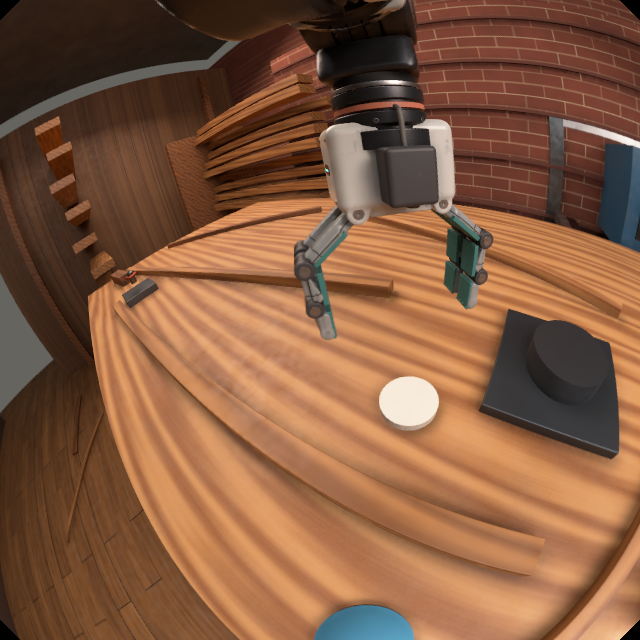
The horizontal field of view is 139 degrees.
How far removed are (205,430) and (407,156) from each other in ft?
1.284

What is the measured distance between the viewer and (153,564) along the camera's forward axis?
0.649m

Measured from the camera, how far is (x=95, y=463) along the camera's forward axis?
1099mm

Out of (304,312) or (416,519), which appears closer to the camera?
(416,519)

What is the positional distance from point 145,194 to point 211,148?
34.00 inches

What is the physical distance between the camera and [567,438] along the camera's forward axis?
0.192m

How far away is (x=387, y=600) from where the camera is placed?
0.447 ft

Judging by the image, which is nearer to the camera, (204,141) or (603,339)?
(603,339)

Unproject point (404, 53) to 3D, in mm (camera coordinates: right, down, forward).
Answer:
(48, -152, 90)

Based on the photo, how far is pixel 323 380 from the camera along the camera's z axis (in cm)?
37.6

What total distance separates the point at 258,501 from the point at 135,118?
328.6 centimetres

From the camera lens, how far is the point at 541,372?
247 millimetres

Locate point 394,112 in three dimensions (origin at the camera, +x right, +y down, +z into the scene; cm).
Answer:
(4.3, -11.9, 11.5)

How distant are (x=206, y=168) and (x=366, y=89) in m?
2.703

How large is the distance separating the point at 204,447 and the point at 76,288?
2.788 meters

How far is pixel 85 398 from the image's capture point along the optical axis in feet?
5.294

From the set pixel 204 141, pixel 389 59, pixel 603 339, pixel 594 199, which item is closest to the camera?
pixel 389 59

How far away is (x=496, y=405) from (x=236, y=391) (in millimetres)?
367

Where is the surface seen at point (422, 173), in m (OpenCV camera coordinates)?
(0.057, -0.082, 0.124)

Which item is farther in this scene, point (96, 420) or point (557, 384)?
point (96, 420)

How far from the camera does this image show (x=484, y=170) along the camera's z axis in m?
1.104

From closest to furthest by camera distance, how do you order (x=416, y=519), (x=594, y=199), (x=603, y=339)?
(x=416, y=519), (x=603, y=339), (x=594, y=199)

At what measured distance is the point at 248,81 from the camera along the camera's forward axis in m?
2.102
